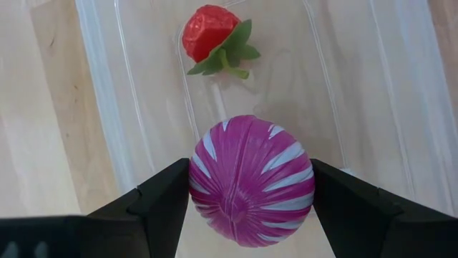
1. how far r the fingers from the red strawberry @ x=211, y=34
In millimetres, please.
69
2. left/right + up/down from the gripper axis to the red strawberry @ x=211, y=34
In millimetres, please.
20 left, then 61 up
